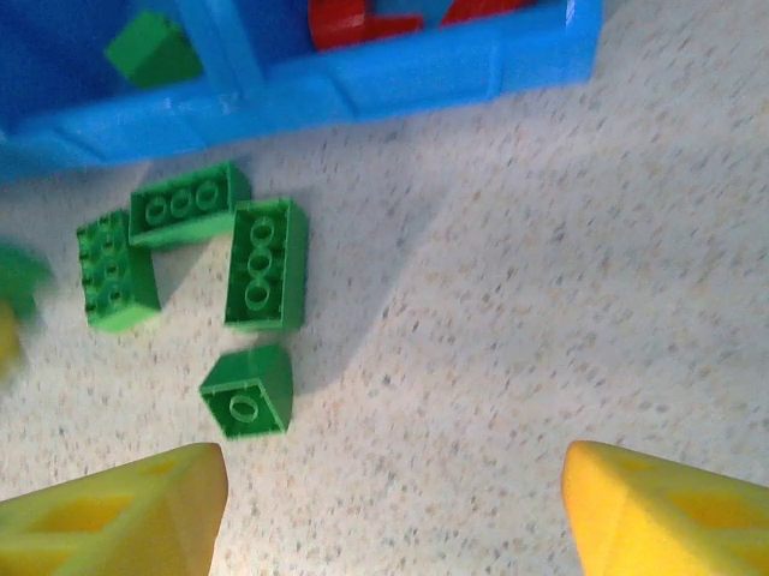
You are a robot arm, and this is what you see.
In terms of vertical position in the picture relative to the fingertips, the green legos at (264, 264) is further up.
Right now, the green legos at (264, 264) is 16.2 centimetres from the gripper tips.
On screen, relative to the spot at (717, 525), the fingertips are higher.
